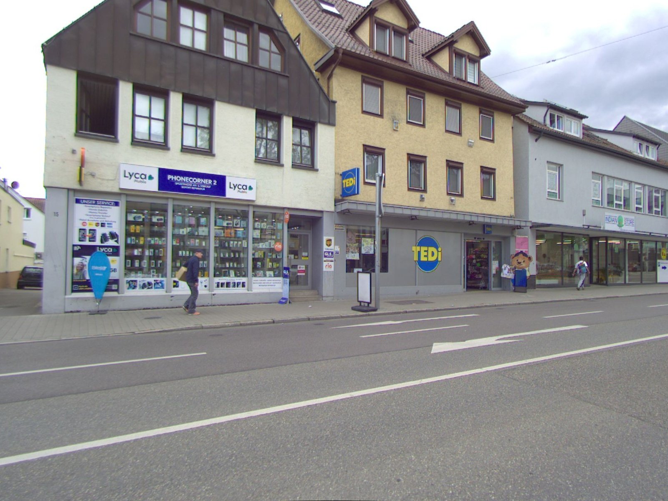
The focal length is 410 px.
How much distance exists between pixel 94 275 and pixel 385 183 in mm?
10636

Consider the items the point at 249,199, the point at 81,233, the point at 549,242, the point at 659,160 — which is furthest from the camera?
the point at 549,242

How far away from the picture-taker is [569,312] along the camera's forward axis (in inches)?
447

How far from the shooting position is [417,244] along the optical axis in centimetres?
1732

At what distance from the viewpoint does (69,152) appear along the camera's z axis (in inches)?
434

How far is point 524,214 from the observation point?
69.7 ft

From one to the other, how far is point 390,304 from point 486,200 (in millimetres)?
9273

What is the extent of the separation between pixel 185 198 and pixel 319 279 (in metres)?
5.39

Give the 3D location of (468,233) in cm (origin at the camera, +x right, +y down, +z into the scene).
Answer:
(638, -79, 1940)

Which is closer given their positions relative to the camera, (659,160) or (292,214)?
(292,214)

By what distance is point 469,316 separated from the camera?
10.7 m

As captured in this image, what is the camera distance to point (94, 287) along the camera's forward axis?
11104 mm

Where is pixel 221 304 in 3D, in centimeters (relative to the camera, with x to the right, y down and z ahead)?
(-350, 160, 1283)

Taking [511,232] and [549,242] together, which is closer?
[511,232]

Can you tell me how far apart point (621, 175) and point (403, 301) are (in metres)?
21.1

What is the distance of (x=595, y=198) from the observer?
25.1 m

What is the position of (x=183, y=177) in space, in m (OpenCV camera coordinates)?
(-4.52, -2.10, 12.38)

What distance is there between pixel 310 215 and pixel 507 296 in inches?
326

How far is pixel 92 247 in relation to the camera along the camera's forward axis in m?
11.4

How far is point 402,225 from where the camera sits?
55.3 feet

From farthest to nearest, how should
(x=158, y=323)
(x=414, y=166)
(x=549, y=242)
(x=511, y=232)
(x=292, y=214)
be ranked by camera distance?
(x=549, y=242) > (x=511, y=232) > (x=414, y=166) > (x=292, y=214) > (x=158, y=323)

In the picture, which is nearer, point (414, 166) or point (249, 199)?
point (249, 199)

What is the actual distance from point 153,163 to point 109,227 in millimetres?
2153
